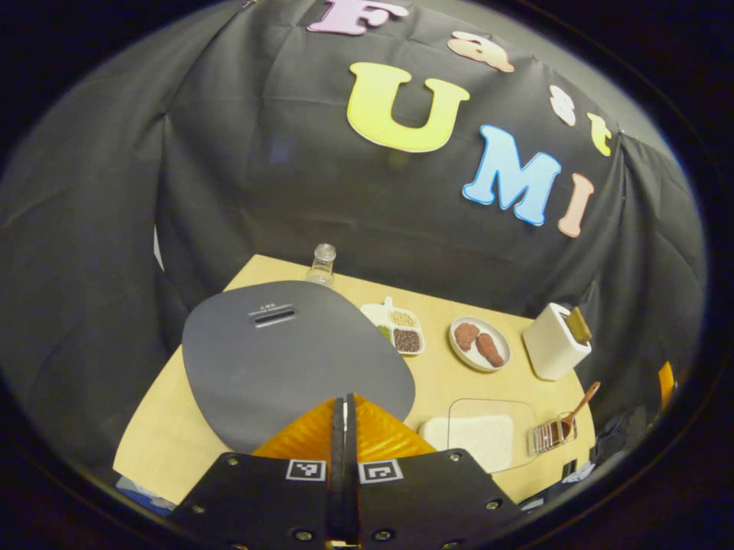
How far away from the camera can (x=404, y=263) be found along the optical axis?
792mm

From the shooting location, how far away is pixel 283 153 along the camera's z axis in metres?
0.552

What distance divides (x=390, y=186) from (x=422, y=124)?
23.6 centimetres

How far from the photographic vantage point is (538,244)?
0.766 meters

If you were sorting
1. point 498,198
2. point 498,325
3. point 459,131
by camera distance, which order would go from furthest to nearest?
point 498,325, point 498,198, point 459,131

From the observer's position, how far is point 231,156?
20.93 inches

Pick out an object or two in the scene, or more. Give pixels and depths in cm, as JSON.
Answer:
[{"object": "rice cooker", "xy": [290, 355], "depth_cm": 22.7}, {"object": "wooden table", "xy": [175, 435], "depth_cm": 21.0}]

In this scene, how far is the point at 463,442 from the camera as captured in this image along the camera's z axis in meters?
0.339

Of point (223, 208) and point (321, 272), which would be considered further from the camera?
point (223, 208)

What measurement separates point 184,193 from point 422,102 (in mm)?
775

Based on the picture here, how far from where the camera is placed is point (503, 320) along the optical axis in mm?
815

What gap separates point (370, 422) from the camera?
0.102 m

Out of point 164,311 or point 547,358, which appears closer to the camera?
point 547,358

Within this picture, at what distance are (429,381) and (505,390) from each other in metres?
0.244

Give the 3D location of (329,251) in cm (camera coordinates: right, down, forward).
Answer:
(-6.4, -4.6, 41.2)

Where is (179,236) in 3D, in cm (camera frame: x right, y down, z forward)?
(-64.2, -15.9, 65.0)

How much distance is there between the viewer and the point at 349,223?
0.696 metres

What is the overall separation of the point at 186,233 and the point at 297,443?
0.847 m
